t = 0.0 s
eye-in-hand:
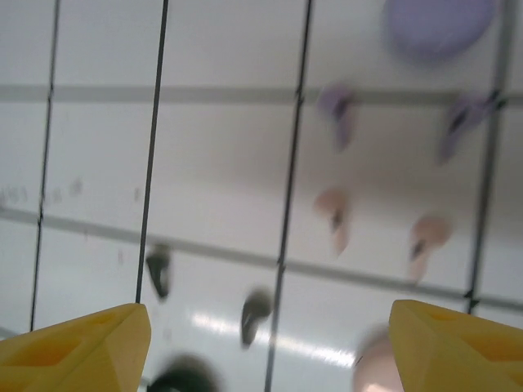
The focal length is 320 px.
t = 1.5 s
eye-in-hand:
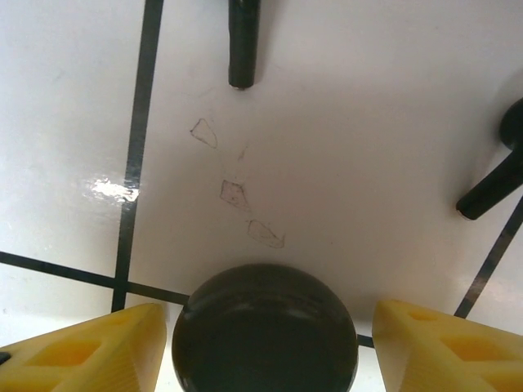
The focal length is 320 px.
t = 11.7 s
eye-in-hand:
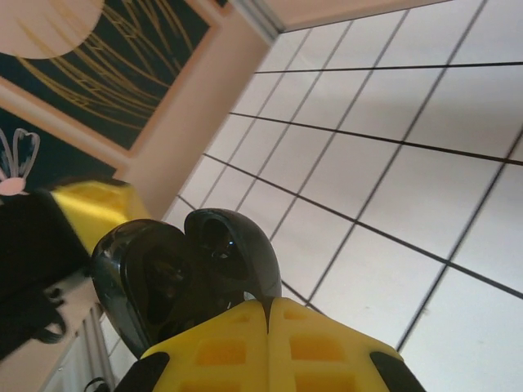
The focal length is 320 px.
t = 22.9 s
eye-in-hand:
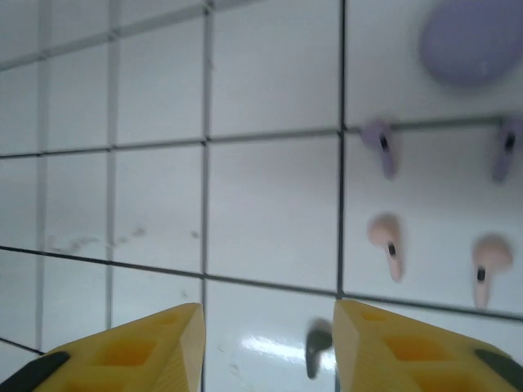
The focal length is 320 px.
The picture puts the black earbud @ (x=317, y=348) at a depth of 0.200 metres.
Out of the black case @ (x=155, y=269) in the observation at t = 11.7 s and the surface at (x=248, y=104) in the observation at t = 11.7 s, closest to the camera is the black case @ (x=155, y=269) in the observation at t = 11.7 s.
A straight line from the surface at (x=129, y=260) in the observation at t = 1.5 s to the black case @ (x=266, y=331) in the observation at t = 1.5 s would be 0.044 metres long.
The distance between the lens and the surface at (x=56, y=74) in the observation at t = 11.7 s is 0.551 metres.
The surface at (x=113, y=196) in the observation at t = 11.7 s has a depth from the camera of 0.154 metres.
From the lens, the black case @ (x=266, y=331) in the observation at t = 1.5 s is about 0.078 metres away.
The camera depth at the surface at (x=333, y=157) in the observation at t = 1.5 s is 0.079 metres.
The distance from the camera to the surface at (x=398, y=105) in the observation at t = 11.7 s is 0.375 metres.
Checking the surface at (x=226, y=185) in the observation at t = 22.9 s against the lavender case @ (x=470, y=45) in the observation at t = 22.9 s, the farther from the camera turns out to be the surface at (x=226, y=185) in the observation at t = 22.9 s.
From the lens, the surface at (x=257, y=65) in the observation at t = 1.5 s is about 0.072 metres away.
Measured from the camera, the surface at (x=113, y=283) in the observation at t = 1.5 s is 0.095 metres away.
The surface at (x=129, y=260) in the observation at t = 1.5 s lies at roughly 0.092 metres from the camera.
